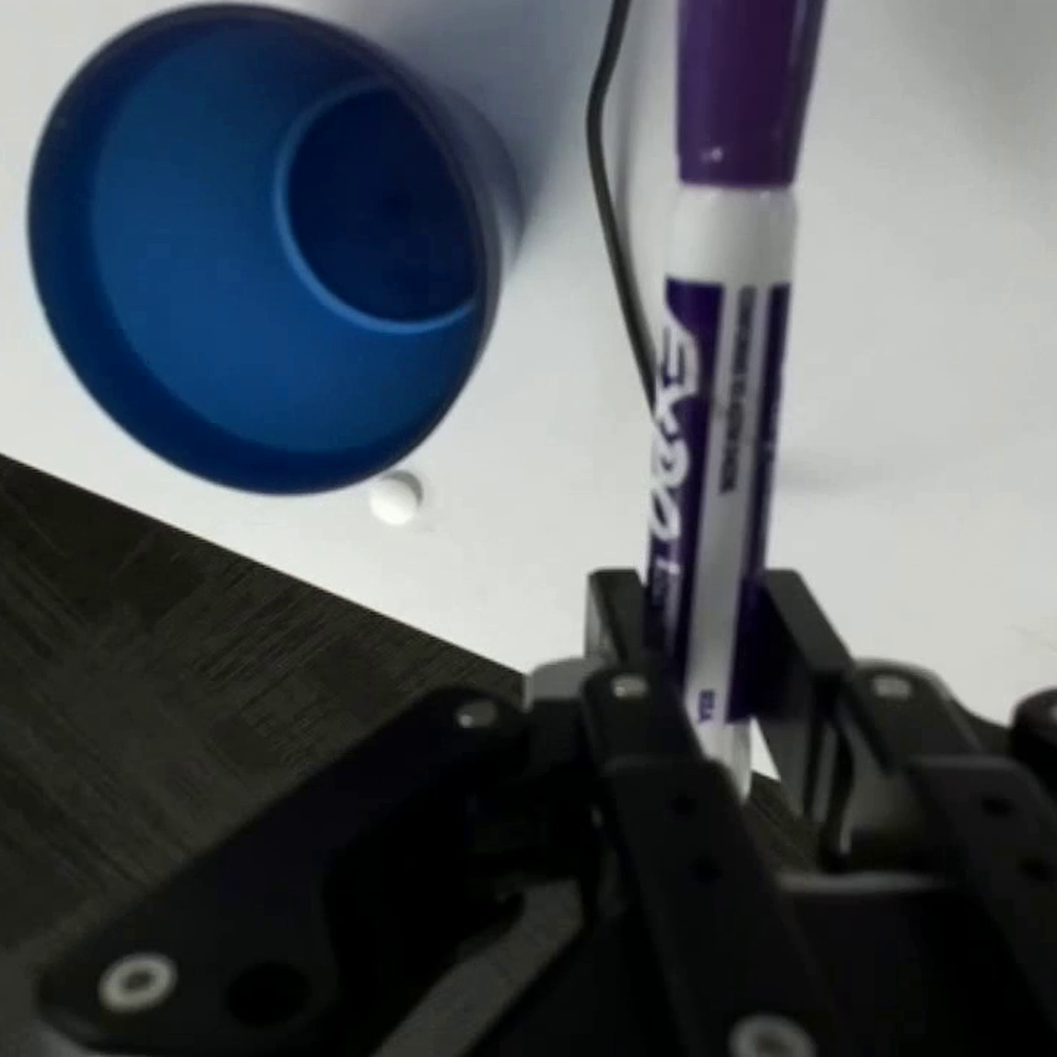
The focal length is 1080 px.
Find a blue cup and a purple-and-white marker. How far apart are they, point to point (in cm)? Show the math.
Blue cup: pixel (273, 200), depth ≈ 23.0 cm
Purple-and-white marker: pixel (717, 592), depth ≈ 14.9 cm
Offset in the image plane ≈ 11.1 cm
Depth offset = 23.0 - 14.9 = 8.1 cm
Straight-line distance = √(offset in the image plane² + depth offset²) = √(11.1² + 8.1²) = 13.7 cm
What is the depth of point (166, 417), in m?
0.182
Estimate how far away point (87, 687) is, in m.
1.087
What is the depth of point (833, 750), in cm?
13.0
